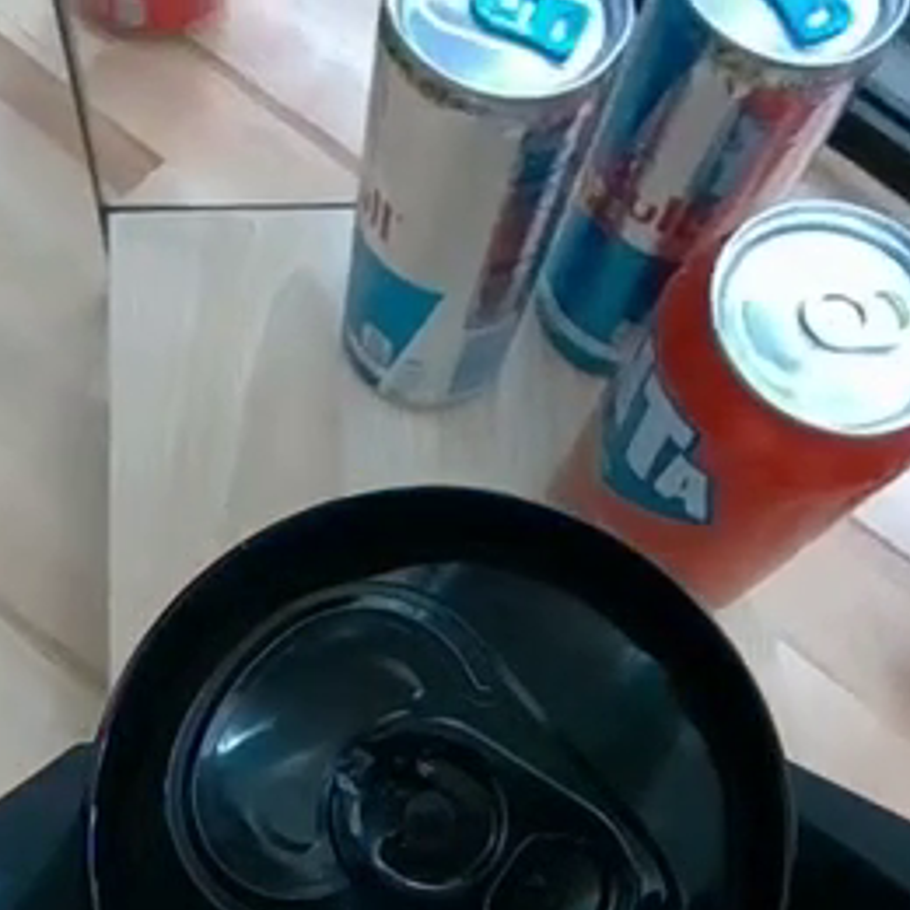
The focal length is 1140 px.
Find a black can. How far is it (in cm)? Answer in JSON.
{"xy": [446, 820], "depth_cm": 8.9}
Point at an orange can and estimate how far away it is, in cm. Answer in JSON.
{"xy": [782, 383], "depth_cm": 22.7}
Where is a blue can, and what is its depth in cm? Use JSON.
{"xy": [743, 61], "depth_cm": 23.9}
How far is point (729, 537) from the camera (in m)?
0.263
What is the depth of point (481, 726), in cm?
9.2
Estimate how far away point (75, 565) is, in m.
0.380
